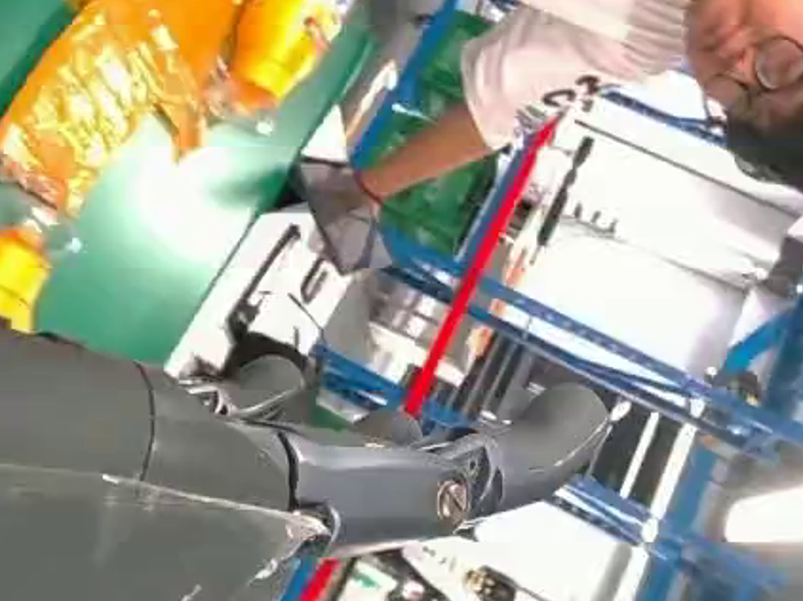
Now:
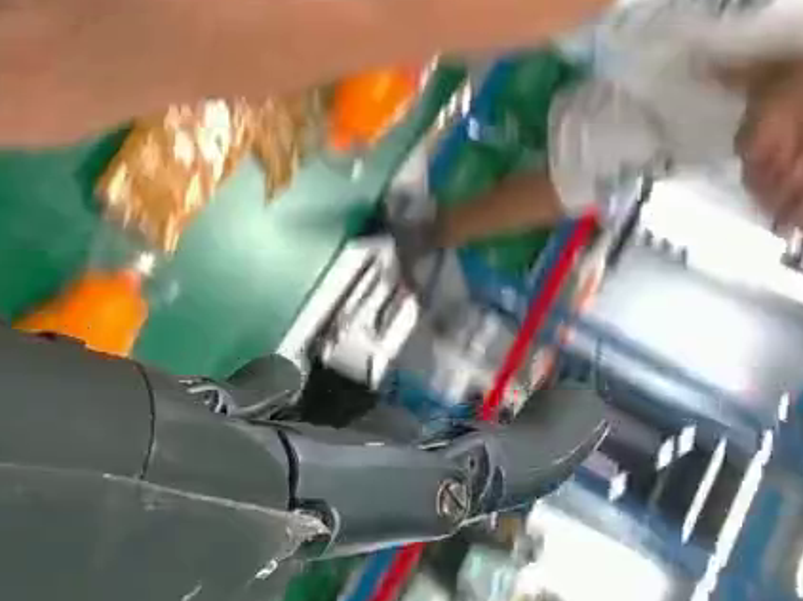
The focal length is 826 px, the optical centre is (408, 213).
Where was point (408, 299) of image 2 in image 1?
[331, 270]
